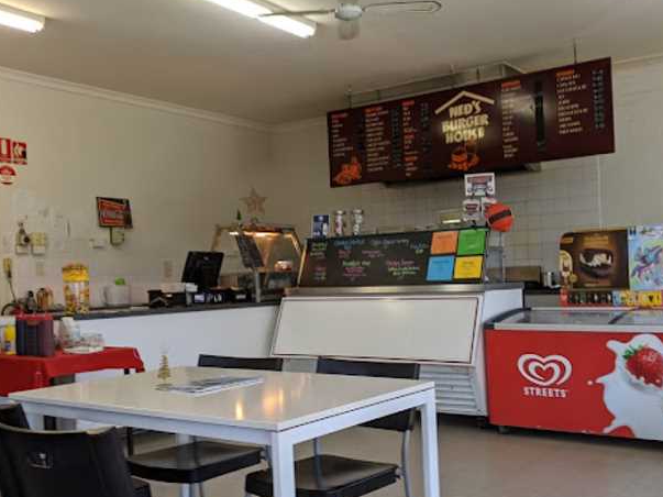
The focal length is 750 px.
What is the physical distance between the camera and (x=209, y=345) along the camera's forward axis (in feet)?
18.5

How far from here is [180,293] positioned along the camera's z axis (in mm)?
5643

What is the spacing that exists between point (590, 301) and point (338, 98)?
366cm

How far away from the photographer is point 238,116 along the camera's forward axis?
8501 millimetres

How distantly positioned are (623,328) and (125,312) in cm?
318

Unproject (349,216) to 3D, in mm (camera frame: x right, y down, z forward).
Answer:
(175, -317, 7358)

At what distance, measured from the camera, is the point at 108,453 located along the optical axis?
187 centimetres

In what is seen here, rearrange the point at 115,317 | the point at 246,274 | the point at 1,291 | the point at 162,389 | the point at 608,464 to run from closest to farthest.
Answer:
the point at 162,389, the point at 608,464, the point at 115,317, the point at 1,291, the point at 246,274

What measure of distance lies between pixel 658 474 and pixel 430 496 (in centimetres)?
210

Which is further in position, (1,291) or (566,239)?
(1,291)

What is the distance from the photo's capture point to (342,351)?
5.56 meters

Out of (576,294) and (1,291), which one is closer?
(576,294)

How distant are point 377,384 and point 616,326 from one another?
2490mm

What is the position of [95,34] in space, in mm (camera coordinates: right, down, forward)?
(-1689, -1533, 5525)

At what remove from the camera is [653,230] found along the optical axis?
486cm

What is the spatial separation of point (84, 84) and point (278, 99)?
184 cm

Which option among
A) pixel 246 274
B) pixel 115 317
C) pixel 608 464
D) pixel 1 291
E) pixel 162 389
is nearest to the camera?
pixel 162 389

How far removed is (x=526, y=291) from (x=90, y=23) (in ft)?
13.8

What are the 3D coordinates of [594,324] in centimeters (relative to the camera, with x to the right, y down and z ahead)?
(165, 48, 463)

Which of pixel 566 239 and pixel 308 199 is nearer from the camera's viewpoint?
pixel 566 239

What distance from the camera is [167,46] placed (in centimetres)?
583

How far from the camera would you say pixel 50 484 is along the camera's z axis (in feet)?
6.45

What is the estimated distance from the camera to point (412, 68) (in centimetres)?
665
